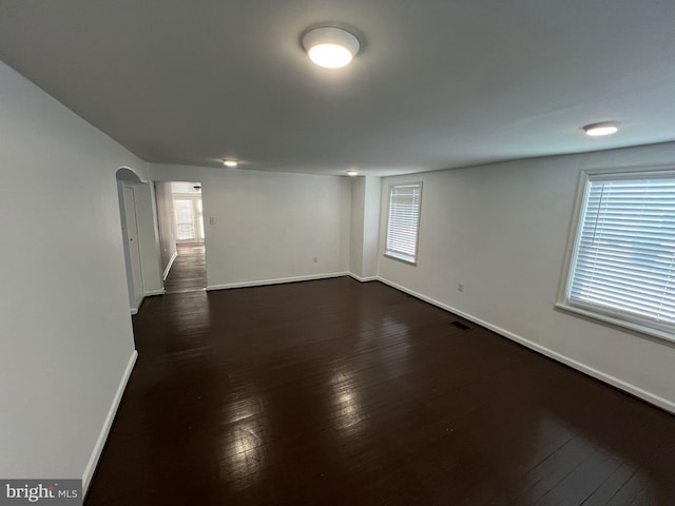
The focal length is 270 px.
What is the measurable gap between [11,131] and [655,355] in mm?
4603

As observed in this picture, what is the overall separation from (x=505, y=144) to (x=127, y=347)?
407 centimetres

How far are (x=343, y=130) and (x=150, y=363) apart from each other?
117 inches

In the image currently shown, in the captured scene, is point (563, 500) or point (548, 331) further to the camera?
point (548, 331)

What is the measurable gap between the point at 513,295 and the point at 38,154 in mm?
4409

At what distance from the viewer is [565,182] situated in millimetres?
2830

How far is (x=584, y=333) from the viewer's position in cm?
277

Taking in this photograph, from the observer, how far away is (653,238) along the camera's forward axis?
232cm

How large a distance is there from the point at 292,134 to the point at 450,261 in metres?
3.17

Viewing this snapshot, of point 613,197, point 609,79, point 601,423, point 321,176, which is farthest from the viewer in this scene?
point 321,176

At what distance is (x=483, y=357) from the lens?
9.94 ft

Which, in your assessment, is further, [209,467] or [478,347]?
[478,347]

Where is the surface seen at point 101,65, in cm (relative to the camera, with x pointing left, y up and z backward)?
(104, 83, -117)

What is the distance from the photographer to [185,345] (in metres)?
3.15

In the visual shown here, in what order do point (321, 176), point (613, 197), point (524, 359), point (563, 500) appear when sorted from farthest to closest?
point (321, 176)
point (524, 359)
point (613, 197)
point (563, 500)

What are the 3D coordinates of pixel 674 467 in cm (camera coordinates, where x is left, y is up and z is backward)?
(-225, -143, -178)

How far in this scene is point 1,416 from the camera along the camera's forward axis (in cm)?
101

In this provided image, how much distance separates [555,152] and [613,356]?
209cm

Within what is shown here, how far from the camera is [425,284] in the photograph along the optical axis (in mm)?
4770

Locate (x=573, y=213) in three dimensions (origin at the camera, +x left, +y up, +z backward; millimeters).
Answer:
(-2460, 413, -2779)

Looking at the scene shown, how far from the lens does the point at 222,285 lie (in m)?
5.21

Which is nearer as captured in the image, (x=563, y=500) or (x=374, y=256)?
(x=563, y=500)

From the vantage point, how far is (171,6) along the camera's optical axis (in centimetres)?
80
